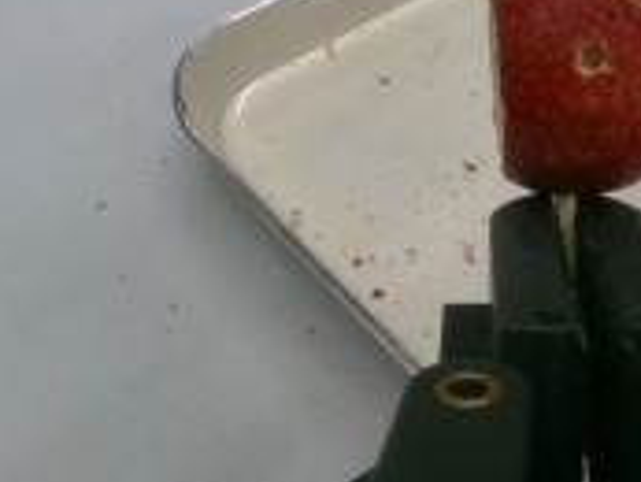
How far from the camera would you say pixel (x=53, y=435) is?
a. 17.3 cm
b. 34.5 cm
a. 17.3 cm

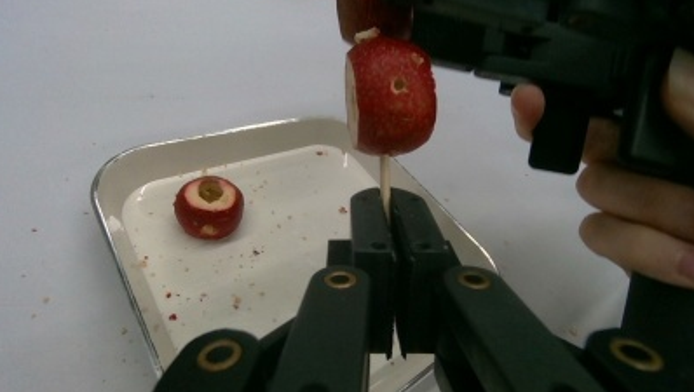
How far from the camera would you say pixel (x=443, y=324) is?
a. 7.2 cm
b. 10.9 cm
a. 7.2 cm

